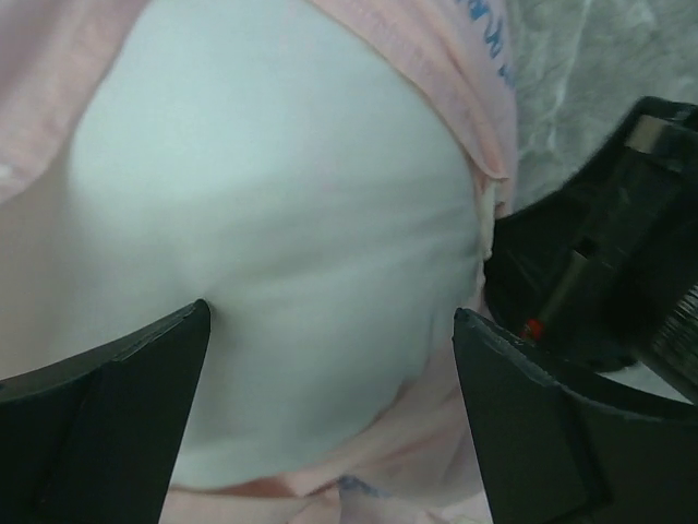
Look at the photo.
the depth at the white pillow at 273,240 (inches)? Just the number.
=> 5.8
Depth to the surface at 230,365, please. Use inches. Just the number.
=> 6.1
So how far away from us is the surface at 542,42 in this picture (inches)? Just the number.
=> 13.8
Tell me the distance between the camera and the surface at 624,126. Use inches. Just the number.
=> 5.5
How far from the camera would you say the surface at 93,108 is (inches)? Just the number.
=> 5.3
In three-dimensional space, how far apart are the surface at 93,108 and the white pillow at 273,240 (inches)? Just the number.
=> 2.8
